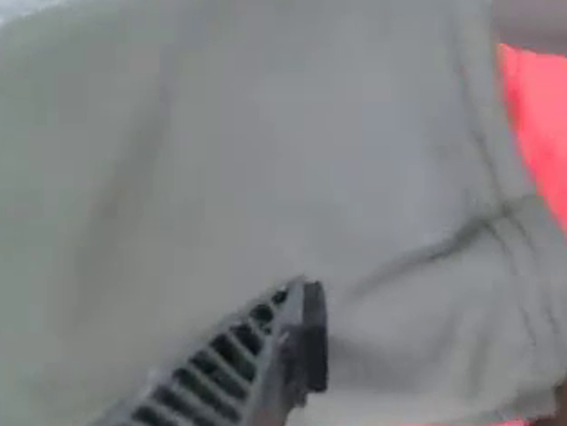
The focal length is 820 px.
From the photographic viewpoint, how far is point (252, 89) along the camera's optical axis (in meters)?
0.307

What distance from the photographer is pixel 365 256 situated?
0.290 metres

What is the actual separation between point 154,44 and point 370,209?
0.328 ft

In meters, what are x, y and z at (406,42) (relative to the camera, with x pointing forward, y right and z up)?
(0.302, 0.046, 0.064)

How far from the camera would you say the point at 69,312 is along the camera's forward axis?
0.305 metres

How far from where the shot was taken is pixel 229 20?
1.005 feet

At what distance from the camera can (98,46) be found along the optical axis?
31.1cm

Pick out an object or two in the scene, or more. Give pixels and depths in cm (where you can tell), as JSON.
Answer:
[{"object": "folded grey shirt", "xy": [249, 171], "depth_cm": 30.7}, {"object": "red shirt", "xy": [546, 135]}]

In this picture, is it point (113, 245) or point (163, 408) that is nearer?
point (163, 408)

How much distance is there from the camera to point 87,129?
311 mm

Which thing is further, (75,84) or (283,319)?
(75,84)

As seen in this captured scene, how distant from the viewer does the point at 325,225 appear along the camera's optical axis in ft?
0.979

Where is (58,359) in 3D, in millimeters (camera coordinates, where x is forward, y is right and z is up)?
(303, -78, -51)

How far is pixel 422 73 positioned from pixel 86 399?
0.167 m

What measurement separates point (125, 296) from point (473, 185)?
5.16 inches

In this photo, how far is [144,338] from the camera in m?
0.301

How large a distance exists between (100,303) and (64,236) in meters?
0.028

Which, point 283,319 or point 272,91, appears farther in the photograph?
point 272,91
